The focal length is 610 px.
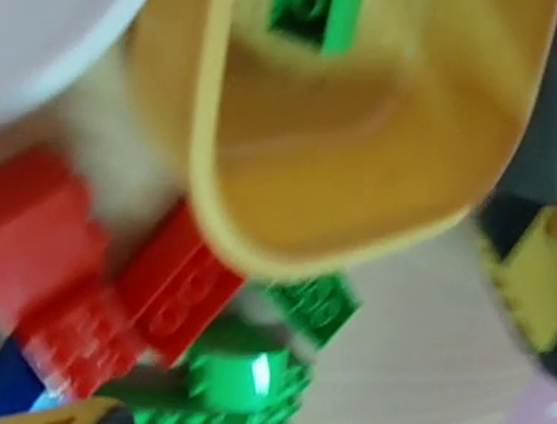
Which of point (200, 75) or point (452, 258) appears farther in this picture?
point (452, 258)

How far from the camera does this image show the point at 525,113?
23.5cm

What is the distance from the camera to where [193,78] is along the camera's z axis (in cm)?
13.4

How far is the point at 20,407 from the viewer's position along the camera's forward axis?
0.584 ft

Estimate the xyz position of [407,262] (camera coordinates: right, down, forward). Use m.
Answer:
(0.075, 0.030, 0.353)

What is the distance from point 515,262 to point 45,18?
0.17 metres

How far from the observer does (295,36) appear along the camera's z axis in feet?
0.66

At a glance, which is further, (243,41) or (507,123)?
(507,123)

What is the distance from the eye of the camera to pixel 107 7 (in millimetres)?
107

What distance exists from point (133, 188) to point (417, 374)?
0.30 m

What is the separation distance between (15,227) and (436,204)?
154 millimetres

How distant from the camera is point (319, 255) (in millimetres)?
184

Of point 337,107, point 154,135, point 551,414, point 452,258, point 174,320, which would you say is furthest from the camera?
point 551,414

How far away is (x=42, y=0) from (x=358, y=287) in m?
0.25

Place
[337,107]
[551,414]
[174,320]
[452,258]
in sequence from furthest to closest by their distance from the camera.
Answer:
[551,414], [452,258], [337,107], [174,320]

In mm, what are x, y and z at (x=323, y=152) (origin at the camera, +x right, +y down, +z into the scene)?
(18, -24, 248)

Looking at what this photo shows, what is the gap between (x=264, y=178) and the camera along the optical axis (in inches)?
8.71

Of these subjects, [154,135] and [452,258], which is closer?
[154,135]

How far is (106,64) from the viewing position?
18.1cm

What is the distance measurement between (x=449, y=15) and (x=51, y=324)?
7.97 inches

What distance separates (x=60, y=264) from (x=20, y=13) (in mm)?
75

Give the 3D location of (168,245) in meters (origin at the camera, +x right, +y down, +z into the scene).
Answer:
(-0.039, 0.012, 0.212)

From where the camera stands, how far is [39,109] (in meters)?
0.17
